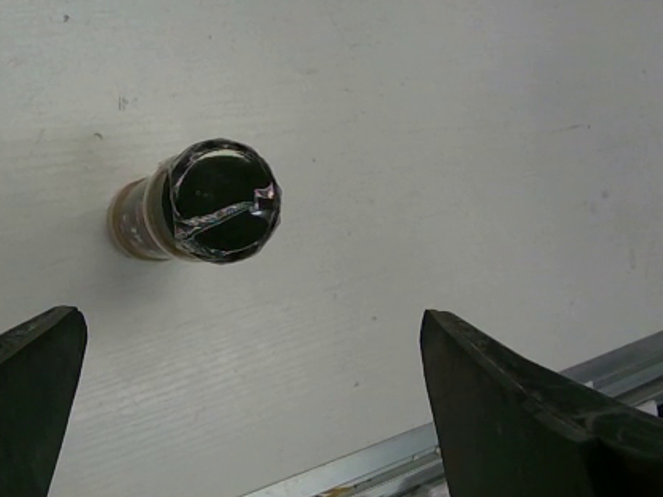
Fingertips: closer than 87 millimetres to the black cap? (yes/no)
yes

